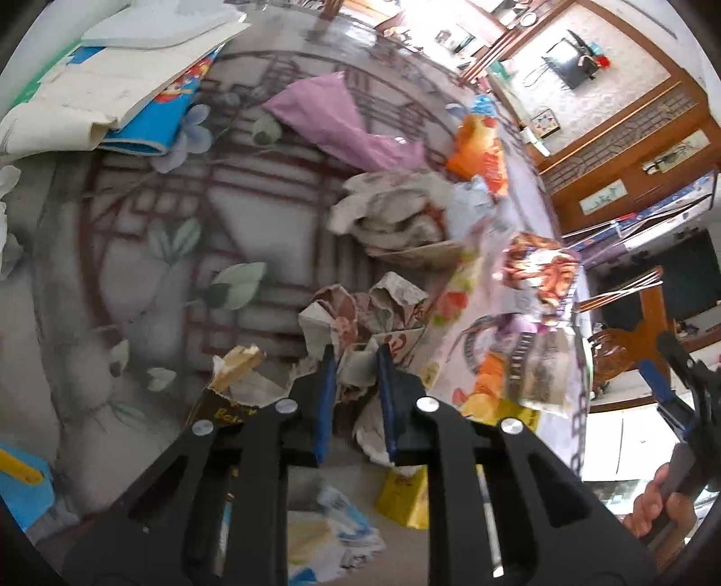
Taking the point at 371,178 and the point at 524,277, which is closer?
the point at 371,178

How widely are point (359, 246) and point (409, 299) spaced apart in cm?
7.3

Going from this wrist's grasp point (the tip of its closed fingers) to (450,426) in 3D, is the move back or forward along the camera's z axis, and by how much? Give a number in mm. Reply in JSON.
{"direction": "back", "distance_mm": 65}

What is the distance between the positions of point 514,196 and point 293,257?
363 mm

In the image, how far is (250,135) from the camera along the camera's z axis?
19.0 cm

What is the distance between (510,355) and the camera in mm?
192

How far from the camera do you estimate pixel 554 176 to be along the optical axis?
200.6cm

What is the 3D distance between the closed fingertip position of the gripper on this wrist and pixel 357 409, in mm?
57

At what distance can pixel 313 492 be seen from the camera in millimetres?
134

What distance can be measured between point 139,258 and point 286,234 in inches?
3.94

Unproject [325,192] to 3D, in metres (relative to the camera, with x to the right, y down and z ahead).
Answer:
(-0.026, -0.070, 0.205)

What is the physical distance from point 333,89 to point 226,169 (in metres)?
0.108

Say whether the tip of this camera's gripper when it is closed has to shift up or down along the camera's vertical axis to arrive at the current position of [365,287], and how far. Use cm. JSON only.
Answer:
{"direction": "up", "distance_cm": 3.1}

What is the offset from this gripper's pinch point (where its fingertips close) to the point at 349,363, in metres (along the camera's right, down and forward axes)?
(-0.004, 0.002, -0.005)

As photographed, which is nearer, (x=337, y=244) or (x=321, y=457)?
(x=321, y=457)

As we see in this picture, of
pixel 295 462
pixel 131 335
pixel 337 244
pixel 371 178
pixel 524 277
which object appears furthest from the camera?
pixel 524 277

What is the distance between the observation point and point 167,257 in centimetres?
13.9

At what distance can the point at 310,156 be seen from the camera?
21.0 cm

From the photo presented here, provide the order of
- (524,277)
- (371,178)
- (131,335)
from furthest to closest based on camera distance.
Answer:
(524,277) → (371,178) → (131,335)

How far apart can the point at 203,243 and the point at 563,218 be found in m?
2.696

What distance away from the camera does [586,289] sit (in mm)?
2427

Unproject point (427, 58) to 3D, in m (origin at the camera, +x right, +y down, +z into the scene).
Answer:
(0.149, -0.483, 0.438)

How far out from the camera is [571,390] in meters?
0.304

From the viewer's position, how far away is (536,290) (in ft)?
0.738

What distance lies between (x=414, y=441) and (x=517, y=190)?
440mm

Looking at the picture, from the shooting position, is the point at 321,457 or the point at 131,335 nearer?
the point at 321,457

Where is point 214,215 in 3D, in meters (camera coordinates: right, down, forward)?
(-0.094, -0.044, 0.160)
